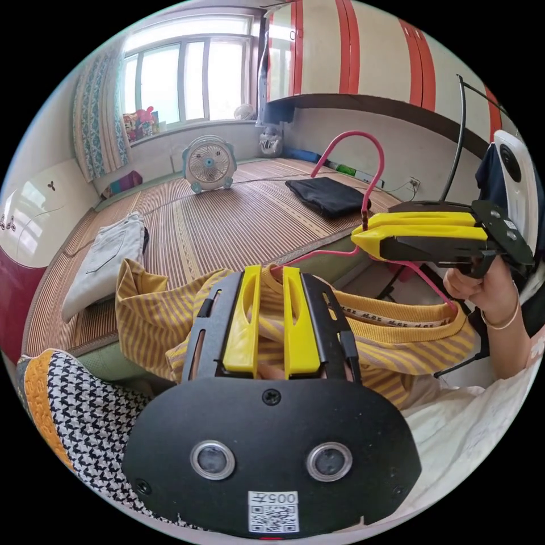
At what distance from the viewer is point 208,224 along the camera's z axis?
65.3 centimetres

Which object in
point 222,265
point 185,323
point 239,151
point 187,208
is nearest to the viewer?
point 185,323

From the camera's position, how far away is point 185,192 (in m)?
0.961

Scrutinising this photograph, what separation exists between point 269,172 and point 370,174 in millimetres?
1127

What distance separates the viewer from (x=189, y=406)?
1.59 inches

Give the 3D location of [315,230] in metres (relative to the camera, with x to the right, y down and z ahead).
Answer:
(0.169, -0.190, 0.646)

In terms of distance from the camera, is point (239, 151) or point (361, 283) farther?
point (239, 151)

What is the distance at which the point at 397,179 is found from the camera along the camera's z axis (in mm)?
1157

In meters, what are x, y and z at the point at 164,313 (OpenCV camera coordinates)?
(-0.252, 0.085, 0.307)

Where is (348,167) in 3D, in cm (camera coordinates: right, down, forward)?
(86.7, -127.6, 153.1)

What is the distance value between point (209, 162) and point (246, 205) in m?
0.442

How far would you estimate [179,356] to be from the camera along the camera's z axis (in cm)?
22.4

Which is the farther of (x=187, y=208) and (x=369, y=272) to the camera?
(x=369, y=272)

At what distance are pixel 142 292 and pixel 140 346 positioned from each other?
144 millimetres

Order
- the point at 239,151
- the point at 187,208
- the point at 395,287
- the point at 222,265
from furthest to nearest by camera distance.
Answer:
the point at 239,151 → the point at 395,287 → the point at 187,208 → the point at 222,265

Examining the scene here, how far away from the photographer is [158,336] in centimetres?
31.3

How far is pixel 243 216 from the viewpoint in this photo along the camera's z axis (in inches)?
27.65

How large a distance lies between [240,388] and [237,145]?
2522 mm

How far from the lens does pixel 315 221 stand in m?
0.694

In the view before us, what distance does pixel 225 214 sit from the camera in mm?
716

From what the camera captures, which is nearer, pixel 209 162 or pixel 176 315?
pixel 176 315

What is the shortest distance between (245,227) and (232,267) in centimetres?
23.1

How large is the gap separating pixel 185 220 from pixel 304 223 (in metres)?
0.563
